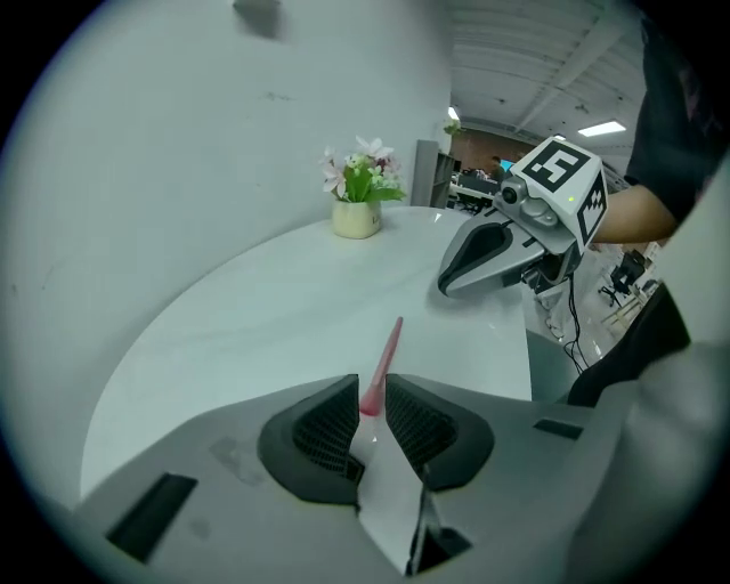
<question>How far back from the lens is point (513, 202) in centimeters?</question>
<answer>~12.6 cm</answer>
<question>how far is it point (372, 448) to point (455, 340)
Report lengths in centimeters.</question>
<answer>~14.5 cm</answer>
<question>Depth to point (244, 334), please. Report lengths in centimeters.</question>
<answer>~18.5 cm</answer>
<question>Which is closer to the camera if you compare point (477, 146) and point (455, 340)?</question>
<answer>point (455, 340)</answer>
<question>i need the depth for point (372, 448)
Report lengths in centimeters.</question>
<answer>~11.2 cm</answer>
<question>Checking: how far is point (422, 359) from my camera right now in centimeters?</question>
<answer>~17.2 cm</answer>
